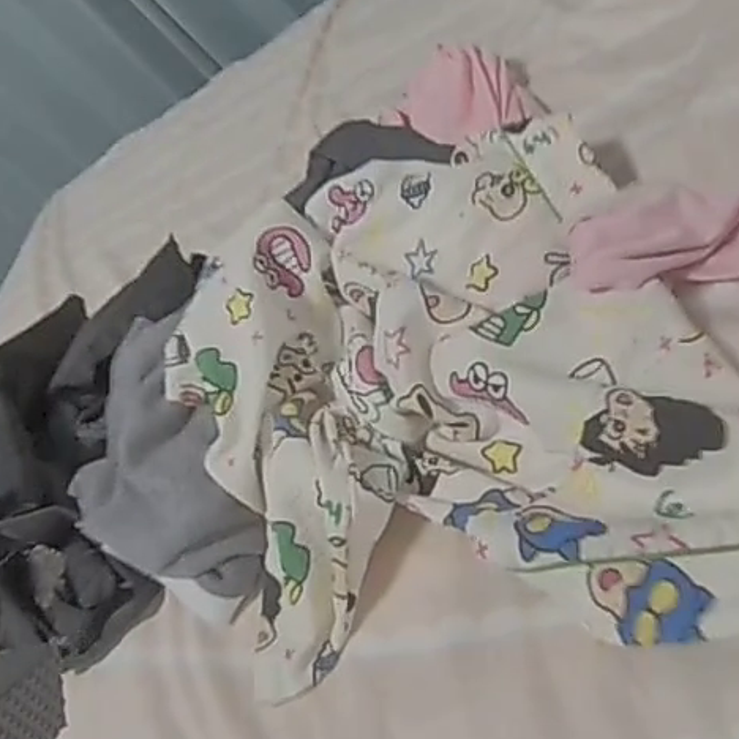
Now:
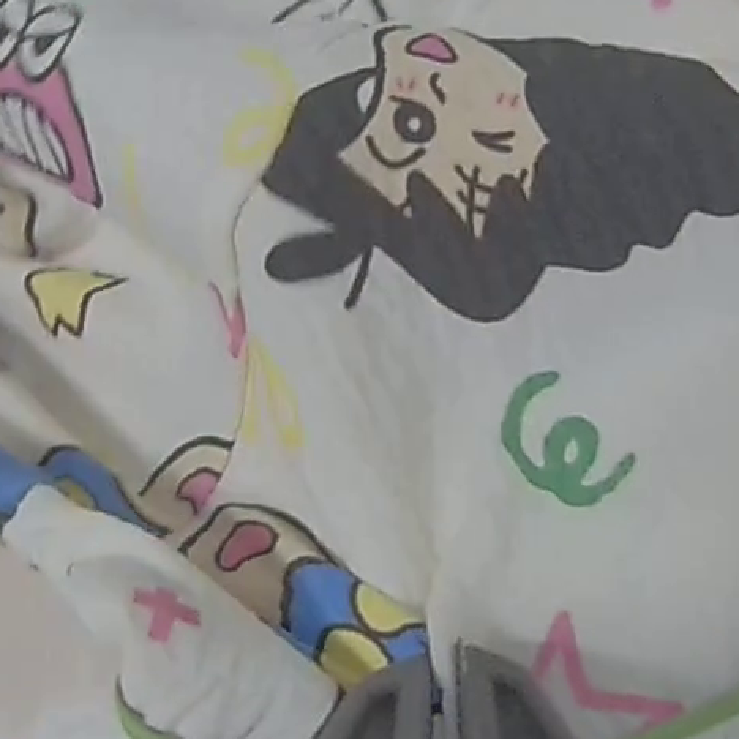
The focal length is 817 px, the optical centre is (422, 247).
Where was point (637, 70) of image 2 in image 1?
[688, 407]
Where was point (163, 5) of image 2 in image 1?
[533, 372]
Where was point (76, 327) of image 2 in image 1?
[511, 470]
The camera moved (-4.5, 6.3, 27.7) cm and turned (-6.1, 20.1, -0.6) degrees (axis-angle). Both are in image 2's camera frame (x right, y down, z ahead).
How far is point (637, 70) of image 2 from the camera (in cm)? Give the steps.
Same point in image 1: (688, 407)
Lens distortion: too large to triangulate
Depth ≈ 11.2 cm
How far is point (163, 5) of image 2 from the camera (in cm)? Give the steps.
Same point in image 1: (533, 372)
Lens distortion: too large to triangulate
Depth ≈ 14.1 cm
